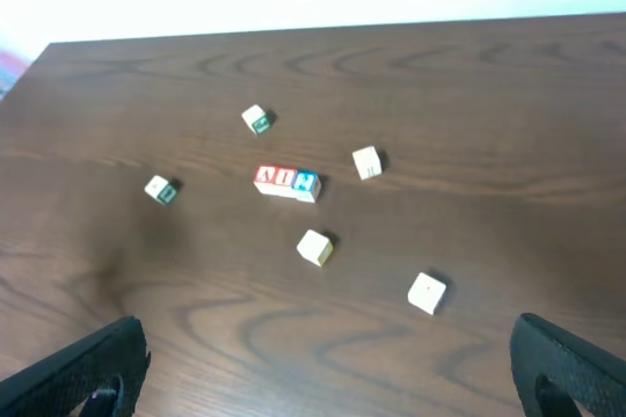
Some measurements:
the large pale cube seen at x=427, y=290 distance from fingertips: 34 centimeters
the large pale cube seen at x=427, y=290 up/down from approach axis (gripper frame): down 18 centimeters
